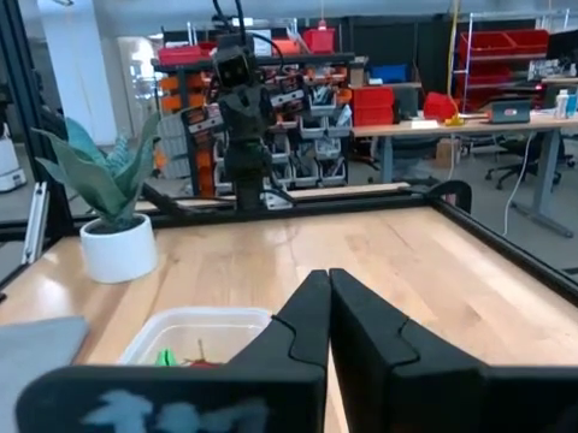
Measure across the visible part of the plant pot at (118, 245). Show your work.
True size ≈ 10.1 cm
Opposite edges: (82, 255), (155, 243)
Size in the image = √((155 - 82)² + (255 - 243)²) = 74 px
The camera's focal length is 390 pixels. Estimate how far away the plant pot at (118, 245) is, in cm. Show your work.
Distance from the camera = focal length × true size / size in the image = 390 × 10.1 / 74 = 53.2 cm
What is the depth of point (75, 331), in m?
0.42
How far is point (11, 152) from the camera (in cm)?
368.9
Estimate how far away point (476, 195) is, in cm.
332.1
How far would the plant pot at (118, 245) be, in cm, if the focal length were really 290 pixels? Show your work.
Distance from the camera = focal length × true size / size in the image = 290 × 10.1 / 74 = 39.6 cm
